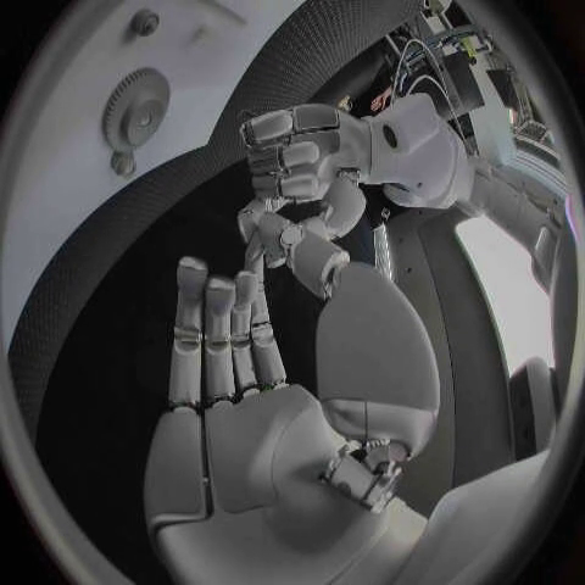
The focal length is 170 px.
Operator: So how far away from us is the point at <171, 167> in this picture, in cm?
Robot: 17.4 cm
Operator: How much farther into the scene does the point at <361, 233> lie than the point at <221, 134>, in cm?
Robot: 186.4 cm
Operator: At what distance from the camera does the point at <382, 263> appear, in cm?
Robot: 218.9 cm
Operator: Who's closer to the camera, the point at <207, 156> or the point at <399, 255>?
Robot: the point at <207, 156>
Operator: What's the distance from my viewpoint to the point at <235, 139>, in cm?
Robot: 28.6 cm
